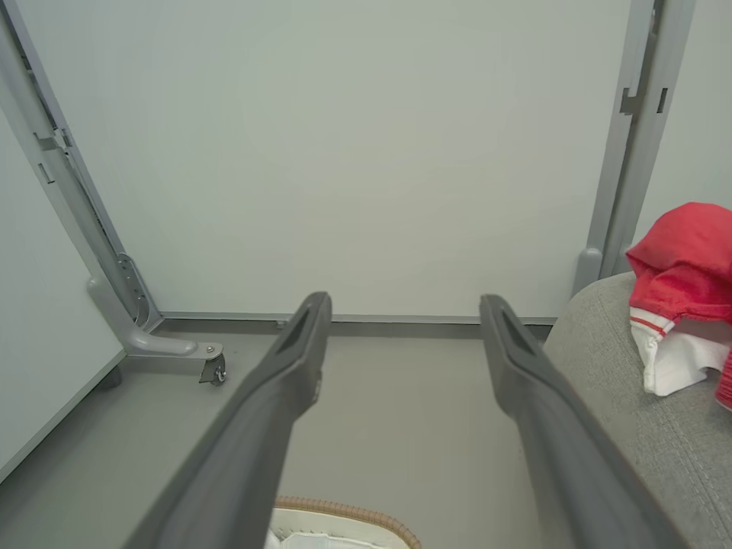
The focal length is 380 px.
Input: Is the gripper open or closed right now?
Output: The gripper is open, with a clear gap between its fingers.
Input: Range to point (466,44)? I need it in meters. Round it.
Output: 0.58 m
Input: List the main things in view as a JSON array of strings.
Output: ["white panels", "metal panel frames", "caster wheel", "grey floor", "gripper fingers", "grey upholstered surface", "red and white cloth", "container with a tan woven rim"]
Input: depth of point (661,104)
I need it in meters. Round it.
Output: 0.56 m
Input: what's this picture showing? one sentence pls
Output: A gripper's two fingers point toward white wheeled panels on a grey floor, with red and white fabric on a grey upholstered piece at right and the rim of a light-lined container at the bottom.
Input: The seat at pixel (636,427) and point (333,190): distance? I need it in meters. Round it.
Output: 0.62 m
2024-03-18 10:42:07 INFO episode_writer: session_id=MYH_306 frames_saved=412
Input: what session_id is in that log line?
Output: MYH_306
